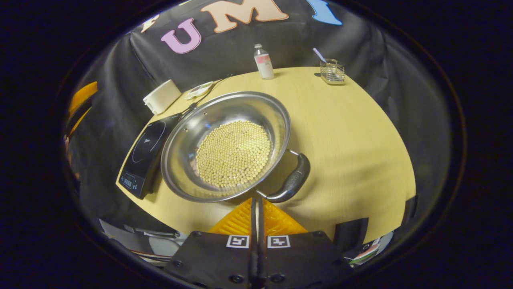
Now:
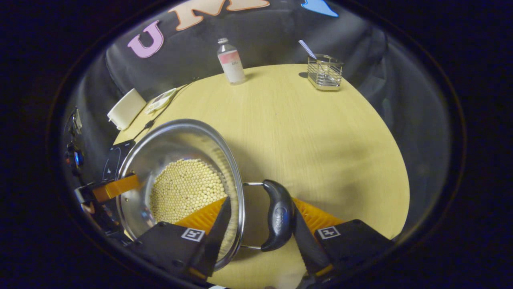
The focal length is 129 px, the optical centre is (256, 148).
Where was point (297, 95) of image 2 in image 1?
[313, 87]
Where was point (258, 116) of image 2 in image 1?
[288, 98]
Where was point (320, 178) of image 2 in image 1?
[331, 130]
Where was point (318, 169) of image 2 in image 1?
[329, 125]
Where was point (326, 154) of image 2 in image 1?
[333, 119]
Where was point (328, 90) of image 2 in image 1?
[335, 84]
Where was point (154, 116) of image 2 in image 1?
[195, 101]
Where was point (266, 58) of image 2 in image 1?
[289, 61]
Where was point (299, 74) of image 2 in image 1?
[315, 74]
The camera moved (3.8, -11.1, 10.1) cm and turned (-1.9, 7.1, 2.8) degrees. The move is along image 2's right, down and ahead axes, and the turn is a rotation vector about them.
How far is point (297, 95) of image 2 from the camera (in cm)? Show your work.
Same point in image 1: (313, 87)
Lens distortion: too large to triangulate
Estimated depth ≈ 28.5 cm
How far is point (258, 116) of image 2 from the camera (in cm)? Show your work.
Same point in image 1: (288, 98)
Lens distortion: too large to triangulate
Estimated depth ≈ 26.4 cm
